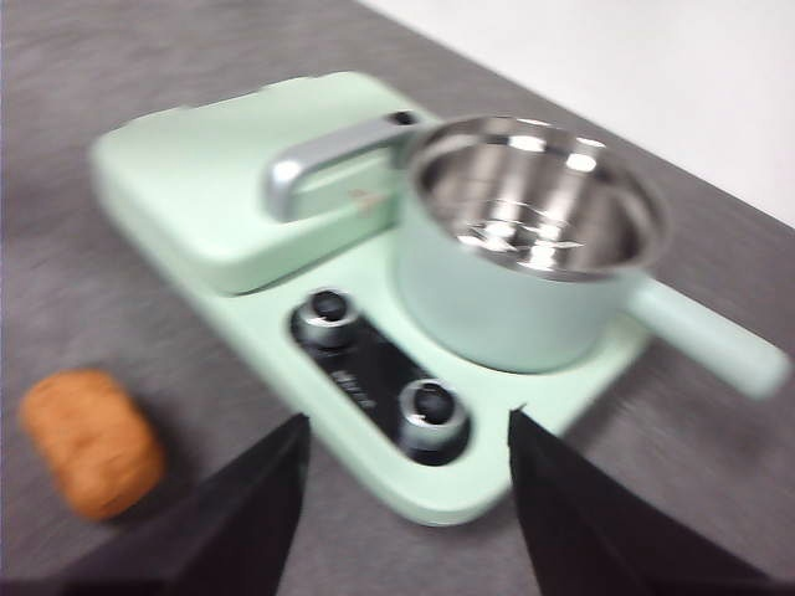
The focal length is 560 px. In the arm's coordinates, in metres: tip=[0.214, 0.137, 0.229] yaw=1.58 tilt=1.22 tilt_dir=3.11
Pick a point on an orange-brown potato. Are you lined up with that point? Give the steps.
Orange-brown potato: at (101, 450)
Spot straight below the gripper: below the picture
Error right in the picture ≈ -0.133 m
Error up in the picture ≈ 0.086 m
Picture right, in the arm's axes = (cos(yaw), sin(yaw)) = (cos(1.58), sin(1.58)) = (-0.009, 1.000)
Picture up, in the arm's axes = (-sin(yaw), cos(yaw)) = (-1.000, -0.009)
Move = error right × picture right + error up × picture up = -0.133 × (-0.009, 1.000) + 0.086 × (-1.000, -0.009) = (-0.085, -0.134) m
New position = tip + move = (0.214, 0.137) + (-0.085, -0.134) = (0.129, 0.003) m
Length of the move = √((-0.085)² + (-0.134)²) = 0.159 m
Lined up (within 0.02 m)? 0.159 ≥ 0.02, so no
